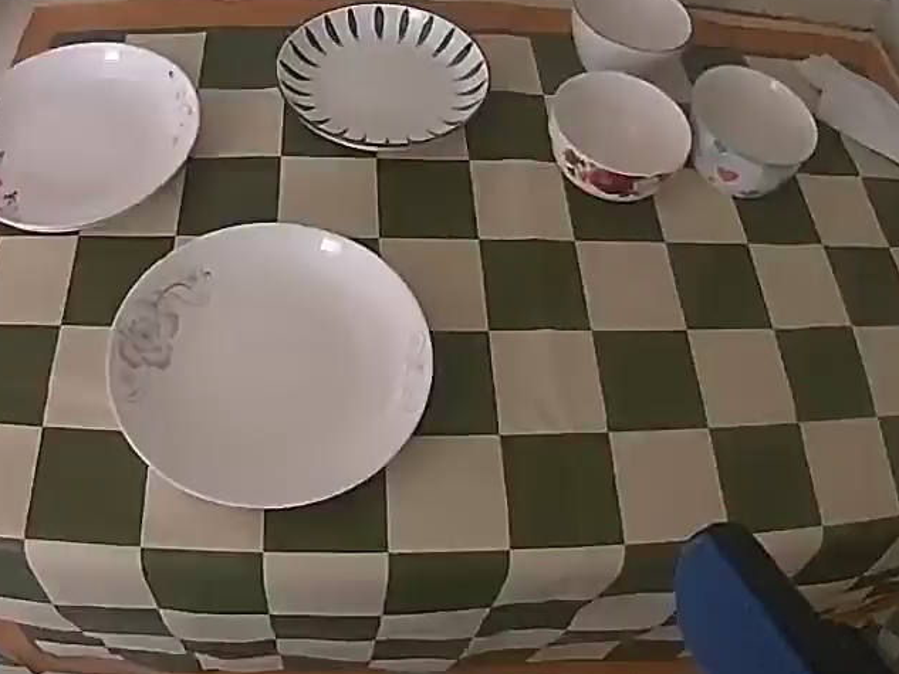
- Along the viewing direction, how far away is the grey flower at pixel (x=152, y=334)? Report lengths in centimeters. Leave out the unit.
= 59.3
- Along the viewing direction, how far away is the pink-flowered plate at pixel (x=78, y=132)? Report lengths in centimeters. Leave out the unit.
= 73.0
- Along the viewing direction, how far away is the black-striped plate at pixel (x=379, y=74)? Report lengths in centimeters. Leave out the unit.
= 77.2
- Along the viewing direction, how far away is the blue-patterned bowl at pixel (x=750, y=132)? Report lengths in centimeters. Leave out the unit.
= 70.2
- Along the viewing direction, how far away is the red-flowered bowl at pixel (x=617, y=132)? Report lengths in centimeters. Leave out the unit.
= 69.8
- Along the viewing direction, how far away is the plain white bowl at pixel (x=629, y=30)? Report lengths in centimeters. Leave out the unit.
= 77.3
